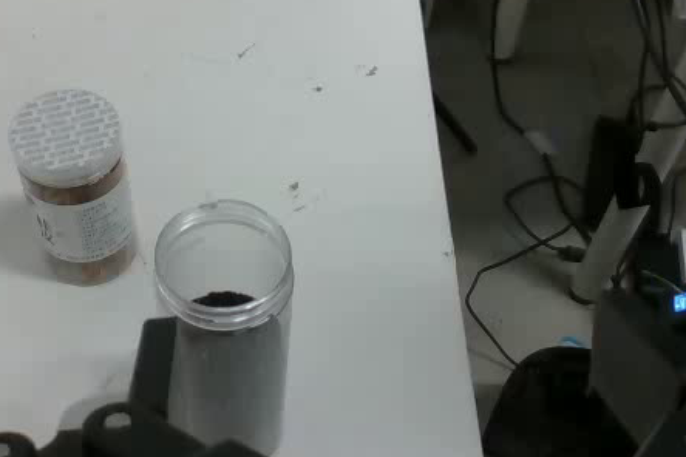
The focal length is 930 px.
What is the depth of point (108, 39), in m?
0.749
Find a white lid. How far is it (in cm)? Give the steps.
Position in the image: (64, 133)
Edge pixels: (9, 143), (119, 134)
Size in pixels = √((119 - 9)² + (143 - 134)²) = 110 px
Real size ≈ 6.1 cm
Depth = focal length × real size / size in pixels = 930 × 6.1 / 110 = 51.6 cm
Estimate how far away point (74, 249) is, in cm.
57.3
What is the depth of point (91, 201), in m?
0.541
